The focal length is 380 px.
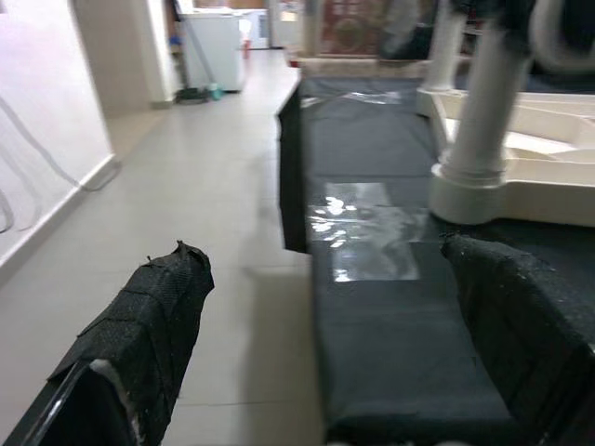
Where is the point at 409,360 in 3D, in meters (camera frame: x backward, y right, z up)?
(-0.197, 0.059, -0.073)

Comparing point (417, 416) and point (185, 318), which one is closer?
point (185, 318)

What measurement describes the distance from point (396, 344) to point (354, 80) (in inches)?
29.01

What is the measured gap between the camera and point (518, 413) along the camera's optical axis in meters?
0.07

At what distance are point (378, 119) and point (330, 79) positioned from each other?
0.32 meters

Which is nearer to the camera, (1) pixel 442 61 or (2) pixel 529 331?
(2) pixel 529 331

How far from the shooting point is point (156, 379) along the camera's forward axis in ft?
0.24

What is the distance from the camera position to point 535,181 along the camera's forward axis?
301 mm

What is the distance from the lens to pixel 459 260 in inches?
3.73

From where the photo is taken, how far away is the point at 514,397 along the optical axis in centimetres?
7.2

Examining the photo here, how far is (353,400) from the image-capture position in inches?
7.00

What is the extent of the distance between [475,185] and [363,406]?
201mm

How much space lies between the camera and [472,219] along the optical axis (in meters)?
0.31

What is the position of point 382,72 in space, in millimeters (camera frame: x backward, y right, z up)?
(-1146, 264, 459)

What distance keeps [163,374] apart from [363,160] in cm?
39.0

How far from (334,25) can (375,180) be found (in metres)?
0.92

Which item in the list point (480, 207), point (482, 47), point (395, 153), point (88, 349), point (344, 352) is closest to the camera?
point (88, 349)

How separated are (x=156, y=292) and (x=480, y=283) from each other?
70 millimetres

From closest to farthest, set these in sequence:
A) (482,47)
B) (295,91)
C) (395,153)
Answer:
1. (482,47)
2. (395,153)
3. (295,91)

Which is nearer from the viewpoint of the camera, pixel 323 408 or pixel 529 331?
pixel 529 331

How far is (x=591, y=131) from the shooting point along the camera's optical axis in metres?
0.43

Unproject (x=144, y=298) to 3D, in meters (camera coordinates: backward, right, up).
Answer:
(-0.072, -0.029, -0.015)

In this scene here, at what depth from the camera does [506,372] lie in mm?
75
